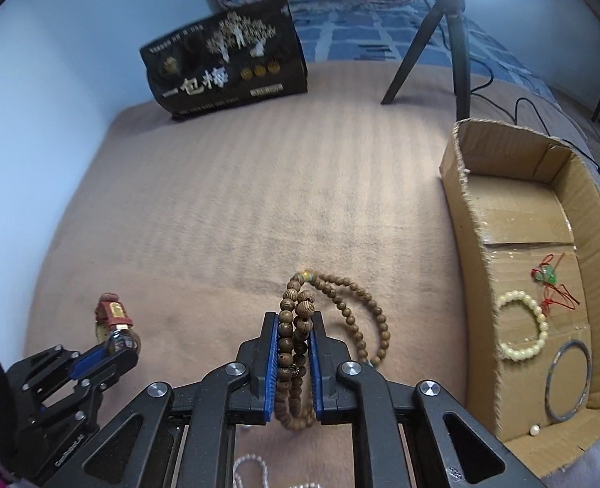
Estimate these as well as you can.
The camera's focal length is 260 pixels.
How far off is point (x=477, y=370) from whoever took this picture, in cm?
Approximately 11.9 cm.
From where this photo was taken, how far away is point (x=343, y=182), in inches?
Approximately 9.2 in.
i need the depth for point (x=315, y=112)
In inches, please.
Approximately 11.7 in.
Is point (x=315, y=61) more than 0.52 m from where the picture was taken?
No.
